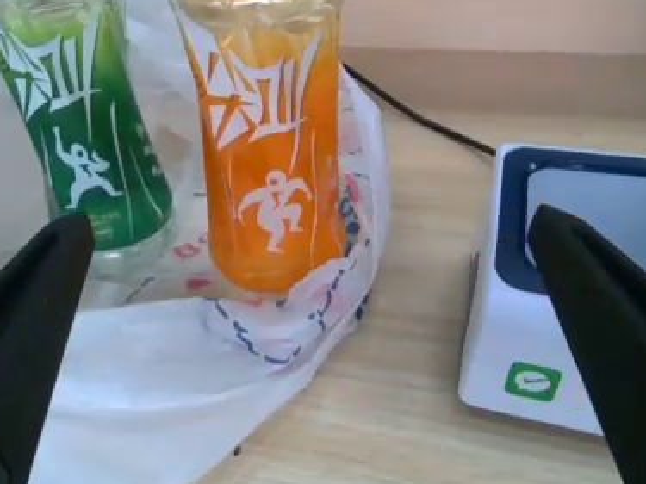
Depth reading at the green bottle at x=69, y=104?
24.6 cm or so.
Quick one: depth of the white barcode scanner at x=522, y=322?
21.7 cm, roughly.
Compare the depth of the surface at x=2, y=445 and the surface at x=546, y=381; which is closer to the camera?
That's the surface at x=2, y=445.
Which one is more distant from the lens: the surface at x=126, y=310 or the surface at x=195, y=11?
The more distant is the surface at x=126, y=310.
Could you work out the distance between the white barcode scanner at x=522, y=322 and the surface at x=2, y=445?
Just about 18.6 cm.
